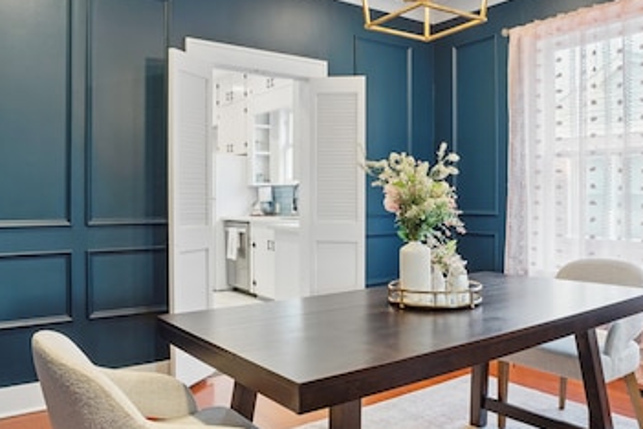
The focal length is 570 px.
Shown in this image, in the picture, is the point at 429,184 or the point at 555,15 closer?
the point at 429,184

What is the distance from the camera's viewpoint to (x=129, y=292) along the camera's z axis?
3.58 meters

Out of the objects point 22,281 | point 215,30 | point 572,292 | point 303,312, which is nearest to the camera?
point 303,312

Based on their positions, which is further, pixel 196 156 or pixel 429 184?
pixel 196 156

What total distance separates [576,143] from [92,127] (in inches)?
126

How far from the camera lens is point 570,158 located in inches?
156

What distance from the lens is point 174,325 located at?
1865mm

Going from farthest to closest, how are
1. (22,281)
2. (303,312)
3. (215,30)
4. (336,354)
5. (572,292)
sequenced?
(215,30)
(22,281)
(572,292)
(303,312)
(336,354)

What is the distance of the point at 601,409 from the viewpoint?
2361 millimetres

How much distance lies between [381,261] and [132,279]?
2092mm

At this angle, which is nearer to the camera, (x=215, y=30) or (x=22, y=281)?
(x=22, y=281)

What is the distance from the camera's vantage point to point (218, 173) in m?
7.41

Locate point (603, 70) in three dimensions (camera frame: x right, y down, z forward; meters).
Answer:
(1.91, -0.97, 3.77)

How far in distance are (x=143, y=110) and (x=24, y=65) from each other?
0.69 m

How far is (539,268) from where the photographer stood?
13.7ft

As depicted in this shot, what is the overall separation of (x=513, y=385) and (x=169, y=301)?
225cm

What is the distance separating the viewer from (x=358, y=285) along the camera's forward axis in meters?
4.23

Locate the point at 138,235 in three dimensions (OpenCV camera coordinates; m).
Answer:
(-1.15, 0.13, 3.60)

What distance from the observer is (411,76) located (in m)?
4.90

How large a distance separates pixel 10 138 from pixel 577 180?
11.8 feet

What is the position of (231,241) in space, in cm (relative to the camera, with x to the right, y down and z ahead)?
(-112, 33, 713)

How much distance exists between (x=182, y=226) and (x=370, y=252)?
179 cm

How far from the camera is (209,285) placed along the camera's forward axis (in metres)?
3.75
